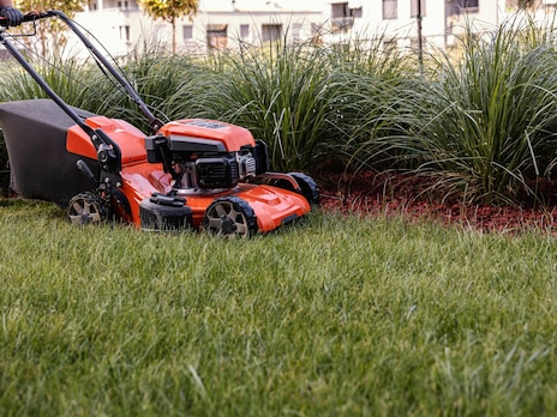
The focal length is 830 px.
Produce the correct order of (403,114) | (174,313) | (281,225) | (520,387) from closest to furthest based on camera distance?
(520,387) → (174,313) → (281,225) → (403,114)

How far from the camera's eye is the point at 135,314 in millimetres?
2084

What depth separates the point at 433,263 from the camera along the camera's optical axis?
8.32ft

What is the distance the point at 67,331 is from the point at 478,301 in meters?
1.02

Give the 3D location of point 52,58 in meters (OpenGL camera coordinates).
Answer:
(-1.31, 0.87, -4.79)

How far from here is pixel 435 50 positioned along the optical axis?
3770 millimetres

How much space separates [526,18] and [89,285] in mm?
2540

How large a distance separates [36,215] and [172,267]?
140 cm

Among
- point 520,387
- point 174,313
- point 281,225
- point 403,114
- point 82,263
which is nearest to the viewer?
point 520,387

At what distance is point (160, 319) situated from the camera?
2.04 meters

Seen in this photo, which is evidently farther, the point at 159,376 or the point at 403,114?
the point at 403,114

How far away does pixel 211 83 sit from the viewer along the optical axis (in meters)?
4.06

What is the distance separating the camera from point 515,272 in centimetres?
240

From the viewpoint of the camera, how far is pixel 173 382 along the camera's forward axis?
170 cm

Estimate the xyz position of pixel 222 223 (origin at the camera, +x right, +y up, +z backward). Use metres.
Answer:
(-0.20, -0.05, -2.96)

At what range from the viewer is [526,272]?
239 cm

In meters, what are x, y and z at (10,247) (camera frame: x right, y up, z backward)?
(-0.93, -0.14, -2.86)

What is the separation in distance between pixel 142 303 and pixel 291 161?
178 centimetres

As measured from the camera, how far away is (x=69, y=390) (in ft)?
5.49

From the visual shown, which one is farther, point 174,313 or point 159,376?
point 174,313

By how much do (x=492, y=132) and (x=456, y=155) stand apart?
24 centimetres

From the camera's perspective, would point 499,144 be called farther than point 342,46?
No

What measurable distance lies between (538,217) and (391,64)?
1271 millimetres
